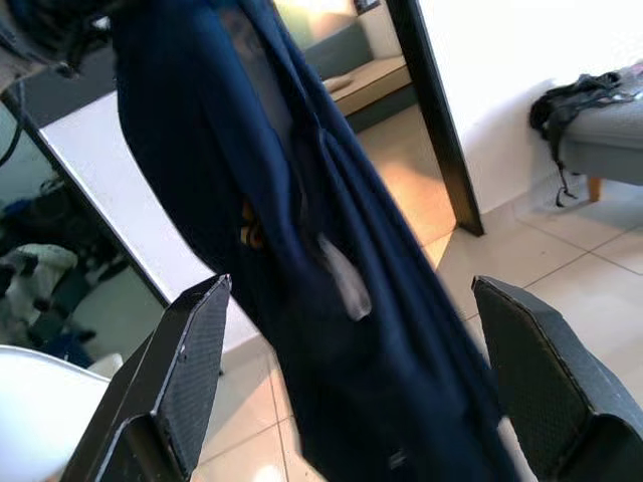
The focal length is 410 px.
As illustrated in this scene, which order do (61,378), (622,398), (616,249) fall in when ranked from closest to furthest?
1. (622,398)
2. (61,378)
3. (616,249)

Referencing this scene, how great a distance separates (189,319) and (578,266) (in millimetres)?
1246

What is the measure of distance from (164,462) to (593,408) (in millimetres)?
72

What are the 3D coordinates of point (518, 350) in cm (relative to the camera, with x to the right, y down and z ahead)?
(4.1, 2.4, 8.5)

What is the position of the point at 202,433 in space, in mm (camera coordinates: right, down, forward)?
(-25, 41, 83)

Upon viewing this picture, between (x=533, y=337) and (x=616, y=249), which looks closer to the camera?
(x=533, y=337)

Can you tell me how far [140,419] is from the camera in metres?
0.065

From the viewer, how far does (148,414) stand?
0.213ft

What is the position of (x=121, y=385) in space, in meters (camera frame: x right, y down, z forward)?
(-0.035, 0.026, 0.070)

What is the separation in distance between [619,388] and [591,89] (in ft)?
4.475

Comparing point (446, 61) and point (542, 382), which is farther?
point (446, 61)

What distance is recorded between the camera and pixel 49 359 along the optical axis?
79.6 centimetres

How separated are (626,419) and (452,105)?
4.185 ft

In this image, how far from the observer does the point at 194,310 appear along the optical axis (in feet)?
0.281

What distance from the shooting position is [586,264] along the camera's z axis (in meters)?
1.093

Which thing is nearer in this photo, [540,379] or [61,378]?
[540,379]

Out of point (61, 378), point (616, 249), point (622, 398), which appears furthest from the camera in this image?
point (616, 249)

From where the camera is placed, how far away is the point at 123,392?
0.069 metres

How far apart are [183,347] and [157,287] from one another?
117.3 cm

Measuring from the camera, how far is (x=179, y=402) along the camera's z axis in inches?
2.88

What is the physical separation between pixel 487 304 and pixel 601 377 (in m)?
0.036

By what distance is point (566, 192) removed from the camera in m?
1.251

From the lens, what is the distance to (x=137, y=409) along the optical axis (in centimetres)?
6.5
